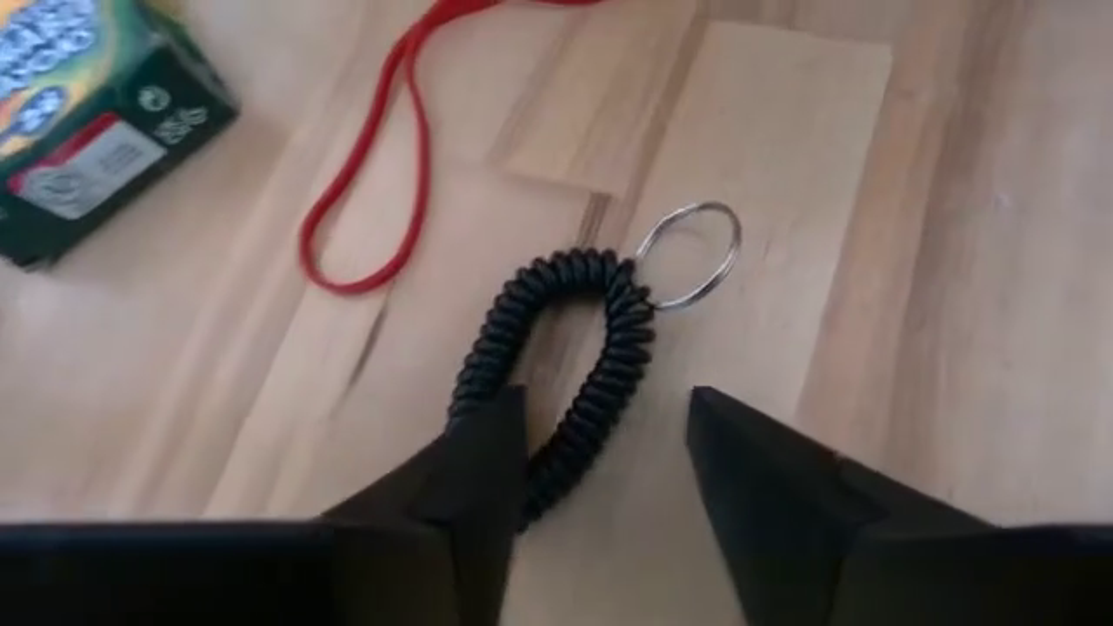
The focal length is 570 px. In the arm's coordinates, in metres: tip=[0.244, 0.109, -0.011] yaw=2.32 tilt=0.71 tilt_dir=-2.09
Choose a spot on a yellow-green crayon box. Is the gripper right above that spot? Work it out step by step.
Yellow-green crayon box: at (117, 101)
Going straight down, the gripper lands at: (613, 416)
Error right in the picture ≈ -0.107 m
Error up in the picture ≈ 0.072 m
Picture right, in the arm's axes = (cos(yaw), sin(yaw)) = (cos(2.32), sin(2.32)) = (-0.681, 0.732)
Picture up, in the arm's axes = (-sin(yaw), cos(yaw)) = (-0.732, -0.681)
Move = error right × picture right + error up × picture up = -0.107 × (-0.681, 0.732) + 0.072 × (-0.732, -0.681) = (0.020, -0.127) m
Target = tip + move = (0.244, 0.109) + (0.020, -0.127) = (0.264, -0.018) m
Length of the move = √(0.020² + (-0.127)²) = 0.129 m
Lined up (within 0.02 m)? 0.129 ≥ 0.02, so no
